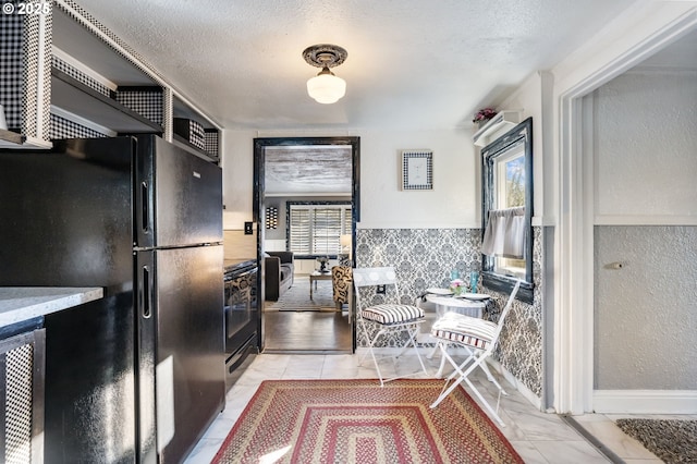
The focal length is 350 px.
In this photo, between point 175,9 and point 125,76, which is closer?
point 175,9

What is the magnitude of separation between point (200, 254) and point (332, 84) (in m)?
1.21

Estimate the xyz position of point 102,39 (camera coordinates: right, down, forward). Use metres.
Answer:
(-1.24, -0.97, 1.79)

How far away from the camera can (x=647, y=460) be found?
1827 millimetres

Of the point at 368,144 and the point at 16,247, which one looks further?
the point at 368,144

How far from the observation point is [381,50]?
201cm

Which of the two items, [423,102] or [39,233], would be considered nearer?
[39,233]

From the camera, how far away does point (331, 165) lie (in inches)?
231

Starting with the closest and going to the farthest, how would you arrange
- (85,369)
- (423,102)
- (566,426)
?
1. (85,369)
2. (566,426)
3. (423,102)

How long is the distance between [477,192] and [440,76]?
1465 millimetres

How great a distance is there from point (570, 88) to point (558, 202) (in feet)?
2.28

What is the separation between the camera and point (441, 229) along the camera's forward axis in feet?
11.6

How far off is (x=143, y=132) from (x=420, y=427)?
265cm

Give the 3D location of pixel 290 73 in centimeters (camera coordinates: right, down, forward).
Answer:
(-38, -104, 231)

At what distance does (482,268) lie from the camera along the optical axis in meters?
3.41

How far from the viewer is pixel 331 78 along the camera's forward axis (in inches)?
79.1

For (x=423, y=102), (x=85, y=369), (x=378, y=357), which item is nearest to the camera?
(x=85, y=369)

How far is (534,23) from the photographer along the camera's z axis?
1780 mm

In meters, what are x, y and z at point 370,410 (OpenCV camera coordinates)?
(0.15, 1.19, 2.37)

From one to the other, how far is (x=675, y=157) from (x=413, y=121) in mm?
1919

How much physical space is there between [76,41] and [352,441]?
259 cm

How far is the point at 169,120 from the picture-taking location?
2.42 m

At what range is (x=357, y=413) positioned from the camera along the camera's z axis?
7.63 feet
